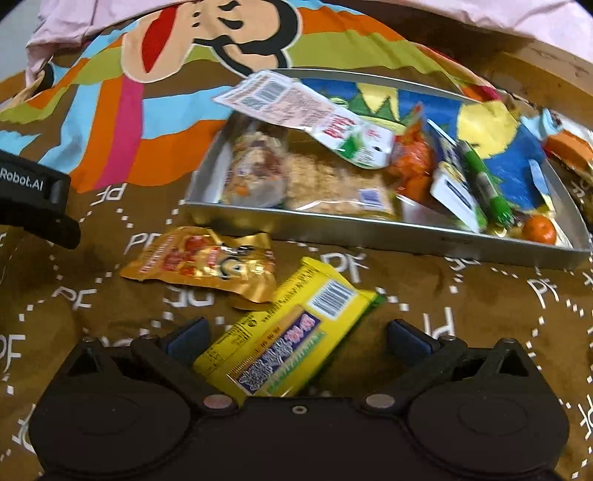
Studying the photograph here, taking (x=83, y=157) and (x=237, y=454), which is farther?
(x=83, y=157)

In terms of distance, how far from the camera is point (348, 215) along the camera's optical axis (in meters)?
0.180

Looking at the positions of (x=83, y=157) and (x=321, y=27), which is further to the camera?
(x=321, y=27)

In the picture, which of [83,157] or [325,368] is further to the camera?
[83,157]

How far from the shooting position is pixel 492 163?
0.252 metres

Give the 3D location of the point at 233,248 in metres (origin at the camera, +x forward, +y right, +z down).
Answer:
(0.171, -0.042, -0.004)

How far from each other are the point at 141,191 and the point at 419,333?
0.240 m

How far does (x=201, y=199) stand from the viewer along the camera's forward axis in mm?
194

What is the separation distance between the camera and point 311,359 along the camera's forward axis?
0.414ft

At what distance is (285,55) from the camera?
1.051 ft

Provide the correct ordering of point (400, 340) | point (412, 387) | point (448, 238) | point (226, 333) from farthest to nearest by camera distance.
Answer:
1. point (448, 238)
2. point (226, 333)
3. point (400, 340)
4. point (412, 387)

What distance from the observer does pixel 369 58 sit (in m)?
0.325

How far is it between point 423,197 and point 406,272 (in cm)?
6.2

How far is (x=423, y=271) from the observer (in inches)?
6.78

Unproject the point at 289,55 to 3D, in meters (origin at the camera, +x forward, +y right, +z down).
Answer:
(0.321, -0.015, -0.286)

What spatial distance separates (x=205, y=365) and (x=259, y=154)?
5.67 inches

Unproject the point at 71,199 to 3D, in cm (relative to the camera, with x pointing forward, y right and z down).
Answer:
(18.4, -20.7, -5.1)

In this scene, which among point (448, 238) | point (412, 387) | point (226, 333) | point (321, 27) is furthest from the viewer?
point (321, 27)

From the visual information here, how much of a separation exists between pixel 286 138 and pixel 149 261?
14.5 cm

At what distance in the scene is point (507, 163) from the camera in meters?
0.252

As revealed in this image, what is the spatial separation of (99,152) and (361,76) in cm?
33.4

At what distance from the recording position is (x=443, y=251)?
177 mm

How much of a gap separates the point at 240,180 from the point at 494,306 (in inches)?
7.60
